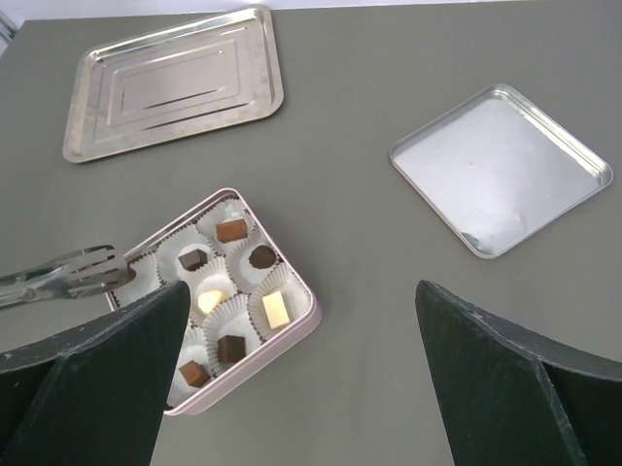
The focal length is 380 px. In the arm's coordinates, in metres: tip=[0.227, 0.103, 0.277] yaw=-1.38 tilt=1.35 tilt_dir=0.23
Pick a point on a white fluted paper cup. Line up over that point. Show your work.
White fluted paper cup: at (227, 319)
Where the gripper would land: (349, 375)
Error right in the image ≈ -0.127 m
Error up in the image ≈ 0.058 m
Image right, in the arm's axes = (cos(yaw), sin(yaw)) = (cos(-1.38), sin(-1.38)) = (0.190, -0.982)
Image up, in the arm's axes = (-sin(yaw), cos(yaw)) = (0.982, 0.190)
Move = error right × image right + error up × image up = -0.127 × (0.190, -0.982) + 0.058 × (0.982, 0.190) = (0.033, 0.136) m
Goal = tip + move = (0.227, 0.103) + (0.033, 0.136) = (0.260, 0.239) m
Distance to move = √(0.033² + 0.136²) = 0.140 m
Lined up to begin with (within 0.02 m)? 0.140 ≥ 0.02, so no
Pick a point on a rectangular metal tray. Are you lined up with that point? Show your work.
Rectangular metal tray: at (498, 169)
Where the gripper would land: (349, 375)
Error right in the image ≈ 0.190 m
Error up in the image ≈ 0.227 m
Image right, in the arm's axes = (cos(yaw), sin(yaw)) = (cos(-1.38), sin(-1.38)) = (0.190, -0.982)
Image up, in the arm's axes = (-sin(yaw), cos(yaw)) = (0.982, 0.190)
Move = error right × image right + error up × image up = 0.190 × (0.190, -0.982) + 0.227 × (0.982, 0.190) = (0.259, -0.143) m
Goal = tip + move = (0.227, 0.103) + (0.259, -0.143) = (0.486, -0.040) m
Distance to move = √(0.259² + (-0.143)²) = 0.296 m
Lined up (within 0.02 m)? 0.296 ≥ 0.02, so no
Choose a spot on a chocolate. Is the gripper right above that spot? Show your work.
Chocolate: at (262, 257)
Where the gripper would land: (349, 375)
Error right in the image ≈ -0.090 m
Error up in the image ≈ 0.125 m
Image right, in the arm's axes = (cos(yaw), sin(yaw)) = (cos(-1.38), sin(-1.38)) = (0.190, -0.982)
Image up, in the arm's axes = (-sin(yaw), cos(yaw)) = (0.982, 0.190)
Move = error right × image right + error up × image up = -0.090 × (0.190, -0.982) + 0.125 × (0.982, 0.190) = (0.106, 0.112) m
Goal = tip + move = (0.227, 0.103) + (0.106, 0.112) = (0.333, 0.215) m
Distance to move = √(0.106² + 0.112²) = 0.154 m
Lined up (within 0.02 m)? 0.154 ≥ 0.02, so no
